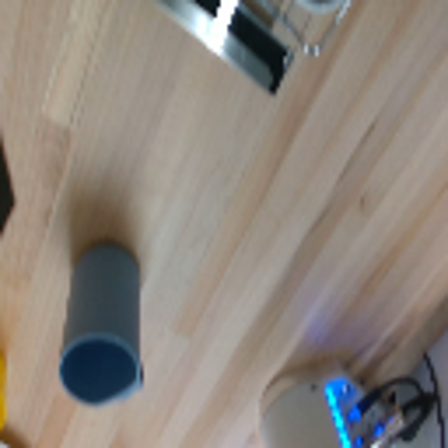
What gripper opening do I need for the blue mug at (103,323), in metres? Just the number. 0.067
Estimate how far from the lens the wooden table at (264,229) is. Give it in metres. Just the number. 0.501
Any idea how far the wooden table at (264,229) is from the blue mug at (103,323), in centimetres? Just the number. 19.4
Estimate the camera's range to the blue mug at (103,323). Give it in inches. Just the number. 16.5
